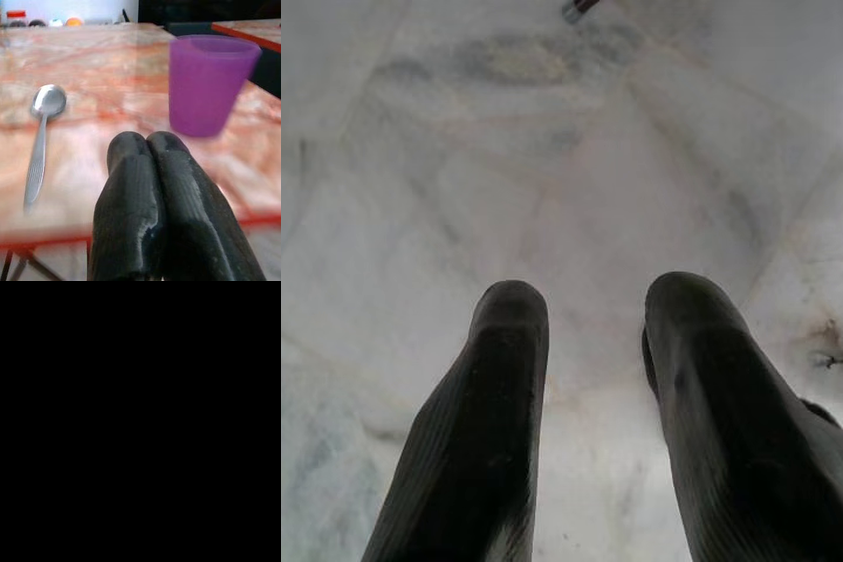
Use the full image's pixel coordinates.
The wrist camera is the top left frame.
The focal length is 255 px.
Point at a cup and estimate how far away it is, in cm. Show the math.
Position in the image: (206, 82)
Opposite edges: (168, 86), (242, 86)
Size in pixels = 242 - 168 = 74 px
True size: about 6.2 cm
Distance from the camera = focal length * true size / size in pixels = 255 * 6.2 / 74 = 21.4 cm
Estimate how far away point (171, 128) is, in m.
0.254
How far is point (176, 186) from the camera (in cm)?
6.4
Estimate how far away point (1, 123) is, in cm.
26.8
